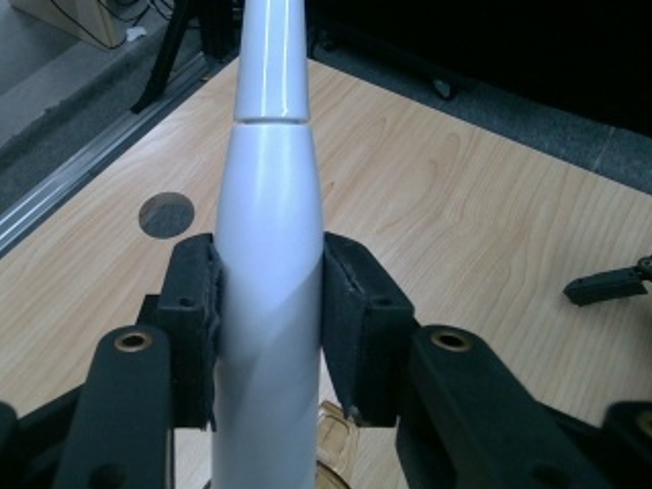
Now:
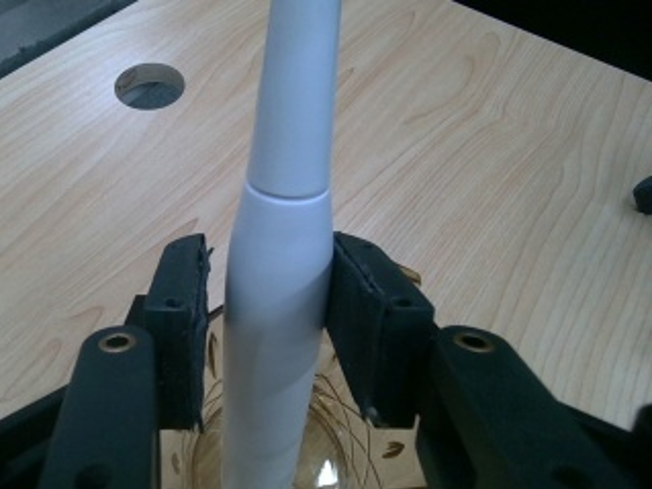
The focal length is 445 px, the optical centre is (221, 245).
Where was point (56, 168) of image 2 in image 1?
[99, 299]
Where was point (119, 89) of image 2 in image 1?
[142, 219]
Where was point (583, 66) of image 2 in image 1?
[532, 161]
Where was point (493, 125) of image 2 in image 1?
[452, 228]
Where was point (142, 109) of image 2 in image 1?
[161, 238]
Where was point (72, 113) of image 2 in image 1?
[107, 246]
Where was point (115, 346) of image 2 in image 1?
on the gripper
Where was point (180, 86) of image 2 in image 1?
[191, 214]
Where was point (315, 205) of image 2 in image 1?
moved
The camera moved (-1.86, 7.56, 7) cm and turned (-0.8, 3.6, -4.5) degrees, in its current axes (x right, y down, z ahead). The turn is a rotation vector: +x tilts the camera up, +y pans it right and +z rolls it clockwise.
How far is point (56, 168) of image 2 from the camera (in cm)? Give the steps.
In image 1: (99, 299)
Lens distortion: small
With the camera's turn undone = (99, 299) rotated by (0.8, -3.6, 4.5) degrees = (65, 283)
Parallax in y = 283 - 168 = 115 px
Pixels from centre = 283 - 245 = 38 px
Depth = (focal length * move down - pixels from centre * move ahead) / parallax = (445 * 7.56 - 38 * 7) / 115 = (3364.2 - 266) / 115 = 3098.2 / 115 = 26.9 cm
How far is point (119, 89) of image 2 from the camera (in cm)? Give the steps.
In image 1: (142, 219)
Lens distortion: small
With the camera's turn undone = (142, 219) rotated by (0.8, -3.6, 4.5) degrees = (115, 205)
Parallax in y = 205 - 89 = 116 px
Pixels from centre = 205 - 245 = -40 px
Depth = (focal length * move down - pixels from centre * move ahead) / parallax = (445 * 7.56 - (-40) * 7) / 116 = (3364.2 - (-280)) / 116 = 3644.2 / 116 = 31.4 cm
